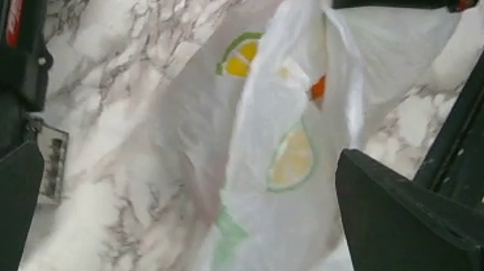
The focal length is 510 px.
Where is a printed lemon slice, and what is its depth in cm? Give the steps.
Position in the image: (292, 166)
Opposite edges: (283, 190), (305, 130)
Apparent size = √((305 - 283)² + (190 - 130)²) = 64 px
Real size ≈ 4.5 cm
Depth = focal length · real size / apparent size = 510 · 4.5 / 64 = 35.9 cm
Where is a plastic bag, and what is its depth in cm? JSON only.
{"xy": [260, 143], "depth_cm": 35.4}
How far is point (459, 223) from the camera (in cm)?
8.9
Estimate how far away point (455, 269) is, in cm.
7.7
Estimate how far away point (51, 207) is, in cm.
45.5
